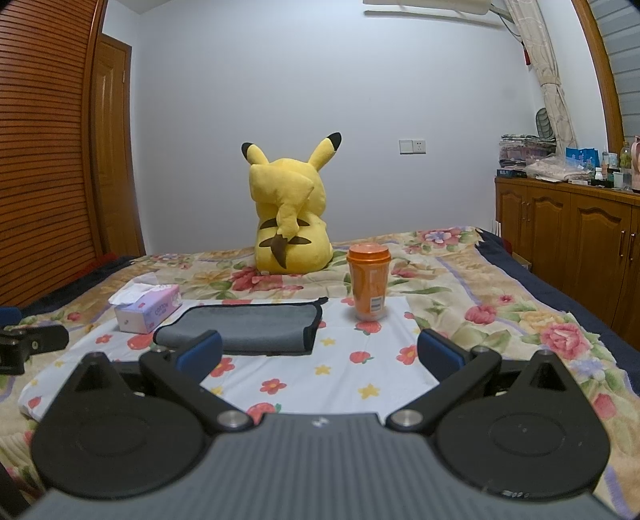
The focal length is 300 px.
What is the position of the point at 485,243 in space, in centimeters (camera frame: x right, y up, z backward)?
(58.8, 7.4, -94.8)

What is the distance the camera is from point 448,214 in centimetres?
180.3

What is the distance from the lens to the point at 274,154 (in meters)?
1.76

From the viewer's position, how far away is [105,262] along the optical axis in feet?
3.08

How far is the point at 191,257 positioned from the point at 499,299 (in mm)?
1113

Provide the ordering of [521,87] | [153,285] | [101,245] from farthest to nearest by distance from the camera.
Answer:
[521,87] > [101,245] > [153,285]

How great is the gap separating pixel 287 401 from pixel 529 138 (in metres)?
1.81

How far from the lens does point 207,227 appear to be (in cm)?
192.6

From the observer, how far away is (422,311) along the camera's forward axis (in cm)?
57.8

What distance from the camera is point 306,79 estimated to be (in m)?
1.61

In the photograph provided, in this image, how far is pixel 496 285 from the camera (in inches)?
26.19

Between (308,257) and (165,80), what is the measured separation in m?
1.87

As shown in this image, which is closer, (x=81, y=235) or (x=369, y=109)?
(x=81, y=235)

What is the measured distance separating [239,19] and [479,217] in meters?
2.17

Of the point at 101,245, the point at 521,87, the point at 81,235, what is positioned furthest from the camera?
the point at 521,87

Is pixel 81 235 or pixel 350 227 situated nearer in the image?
pixel 81 235

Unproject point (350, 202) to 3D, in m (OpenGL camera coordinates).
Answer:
(0.177, 0.390, -1.826)

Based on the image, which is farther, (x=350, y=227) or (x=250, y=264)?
(x=350, y=227)

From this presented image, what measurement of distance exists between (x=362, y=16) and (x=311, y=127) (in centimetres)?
90.7

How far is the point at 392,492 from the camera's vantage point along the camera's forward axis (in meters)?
0.04

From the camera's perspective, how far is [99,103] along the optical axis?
132.5cm

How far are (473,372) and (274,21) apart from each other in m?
2.22

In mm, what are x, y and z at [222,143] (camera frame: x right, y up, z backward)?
(-655, 797, -1752)
